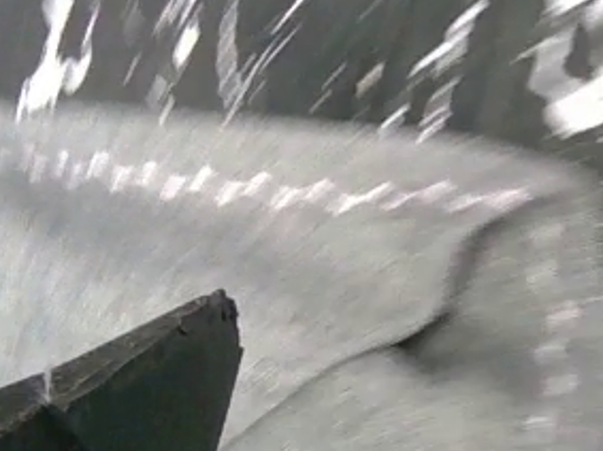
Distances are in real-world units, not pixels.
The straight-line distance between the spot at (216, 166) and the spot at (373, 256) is 69 mm.
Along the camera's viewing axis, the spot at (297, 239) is 278 mm out.
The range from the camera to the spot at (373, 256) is 260 mm.
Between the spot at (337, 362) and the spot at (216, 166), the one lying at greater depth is the spot at (216, 166).
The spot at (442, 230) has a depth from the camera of 252 mm.
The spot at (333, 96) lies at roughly 278 mm from the camera.
